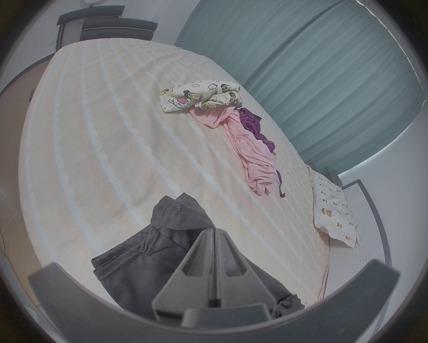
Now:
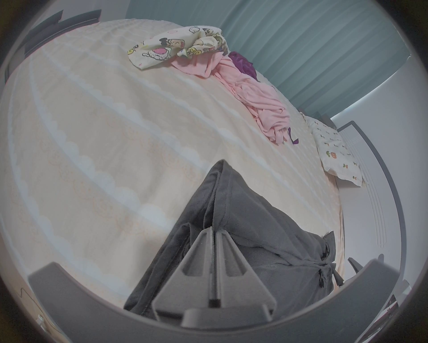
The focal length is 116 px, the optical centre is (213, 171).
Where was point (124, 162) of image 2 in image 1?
[132, 178]
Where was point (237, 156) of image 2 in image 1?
[210, 197]
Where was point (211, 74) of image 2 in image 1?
[220, 124]
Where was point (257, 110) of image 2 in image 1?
[248, 162]
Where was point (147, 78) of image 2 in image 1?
[167, 121]
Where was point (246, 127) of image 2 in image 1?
[230, 175]
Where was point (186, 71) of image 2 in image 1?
[199, 120]
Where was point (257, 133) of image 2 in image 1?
[240, 182]
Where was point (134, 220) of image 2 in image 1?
[125, 213]
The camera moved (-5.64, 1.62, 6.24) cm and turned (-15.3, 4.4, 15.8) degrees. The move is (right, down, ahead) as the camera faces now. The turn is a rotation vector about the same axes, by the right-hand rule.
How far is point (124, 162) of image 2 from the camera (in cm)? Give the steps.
Same point in image 1: (132, 178)
Lens distortion: too large to triangulate
Depth: about 9.8 cm
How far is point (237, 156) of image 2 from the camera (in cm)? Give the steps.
Same point in image 1: (210, 197)
Lens distortion: small
Corrected for the turn = (210, 197) rotated by (15.3, -4.4, -15.8) degrees = (204, 167)
Parallax in x = 204 - 237 = -33 px
Pixels from centre = 204 - 213 = -9 px
Depth = (focal length * move right - pixels from centre * move ahead) / parallax = (116 * (-5.64) - (-9) * 6.24) / (-33) = (-654.24 - (-56.16)) / (-33) = -598.08 / (-33) = 18.1 cm
